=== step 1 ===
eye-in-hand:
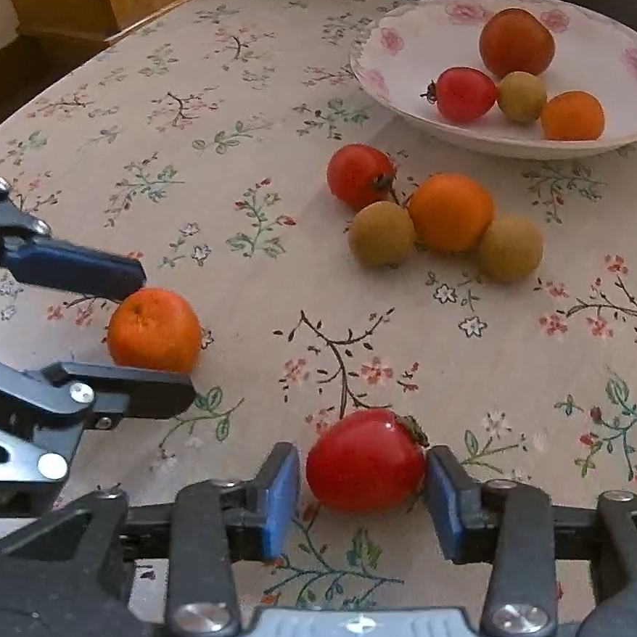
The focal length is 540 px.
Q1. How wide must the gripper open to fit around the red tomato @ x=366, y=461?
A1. Approximately 3.2 cm.

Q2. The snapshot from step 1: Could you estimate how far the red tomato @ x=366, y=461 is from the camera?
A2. Approximately 13.7 cm.

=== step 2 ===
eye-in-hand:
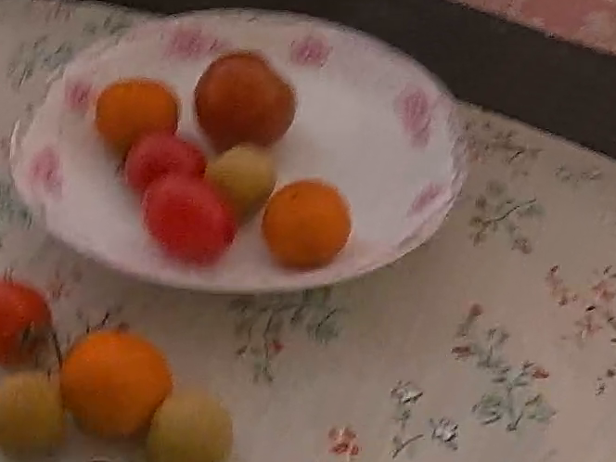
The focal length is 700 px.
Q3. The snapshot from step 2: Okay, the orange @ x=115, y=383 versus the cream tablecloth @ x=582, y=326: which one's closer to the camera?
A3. The orange.

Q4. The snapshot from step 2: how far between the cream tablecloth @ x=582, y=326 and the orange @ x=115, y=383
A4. Approximately 17.4 cm.

